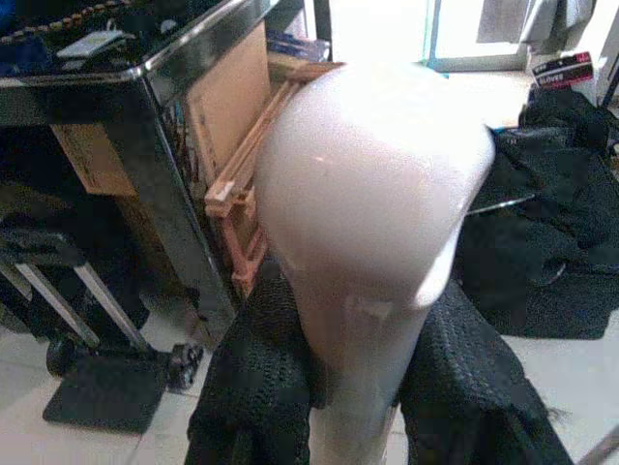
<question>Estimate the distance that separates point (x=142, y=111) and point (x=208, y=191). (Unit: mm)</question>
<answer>201 millimeters</answer>
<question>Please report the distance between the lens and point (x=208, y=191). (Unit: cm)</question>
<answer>The camera is 68.9 centimeters from point (x=208, y=191).</answer>
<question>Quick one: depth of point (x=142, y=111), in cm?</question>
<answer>Close to 51.2 centimeters.</answer>
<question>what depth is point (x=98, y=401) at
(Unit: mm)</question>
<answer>That's 869 millimeters.</answer>
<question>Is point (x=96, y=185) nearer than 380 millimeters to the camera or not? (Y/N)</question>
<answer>N.</answer>
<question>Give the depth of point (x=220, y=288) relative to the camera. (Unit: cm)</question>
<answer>Maybe 76.9 centimeters.</answer>
